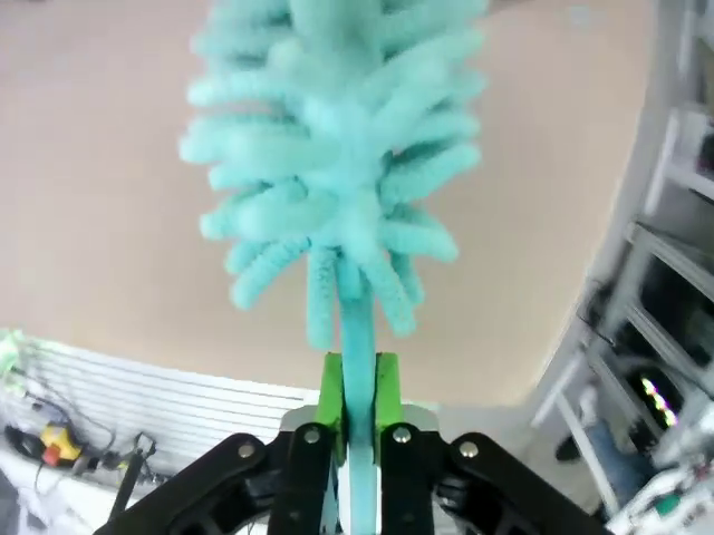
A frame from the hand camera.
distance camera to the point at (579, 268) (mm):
423
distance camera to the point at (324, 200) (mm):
95
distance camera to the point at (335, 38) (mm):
80
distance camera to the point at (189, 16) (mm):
279
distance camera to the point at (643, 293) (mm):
1347
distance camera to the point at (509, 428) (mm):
1881
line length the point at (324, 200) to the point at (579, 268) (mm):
424
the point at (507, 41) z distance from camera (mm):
305
